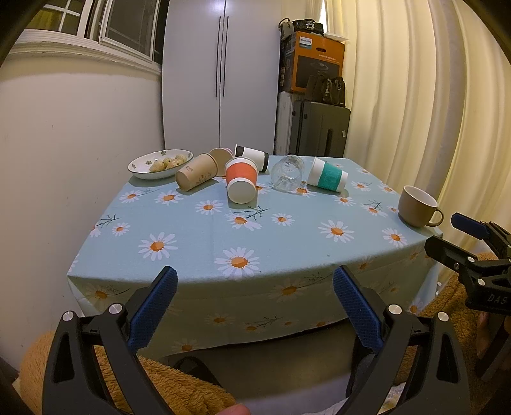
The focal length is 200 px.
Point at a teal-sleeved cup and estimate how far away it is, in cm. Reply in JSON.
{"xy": [327, 175], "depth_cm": 43.4}
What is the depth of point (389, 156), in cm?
99.2
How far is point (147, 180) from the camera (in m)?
0.471
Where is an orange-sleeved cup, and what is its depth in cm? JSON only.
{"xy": [241, 182], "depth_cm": 36.2}
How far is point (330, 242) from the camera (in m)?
0.306
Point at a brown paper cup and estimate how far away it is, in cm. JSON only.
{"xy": [195, 171], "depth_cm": 41.5}
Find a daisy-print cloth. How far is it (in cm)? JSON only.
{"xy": [255, 236], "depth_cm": 31.2}
